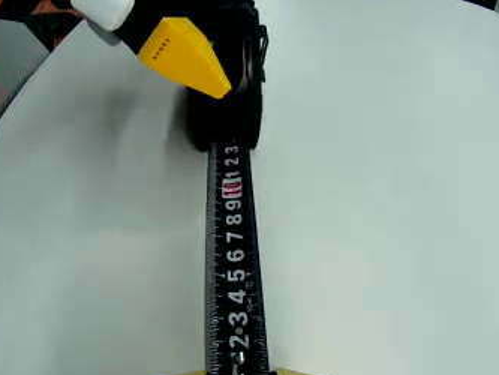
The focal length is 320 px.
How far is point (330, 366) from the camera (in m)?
0.124
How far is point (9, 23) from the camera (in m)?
0.293
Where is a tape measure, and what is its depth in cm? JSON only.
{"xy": [237, 350], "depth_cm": 11.7}
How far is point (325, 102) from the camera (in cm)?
22.1
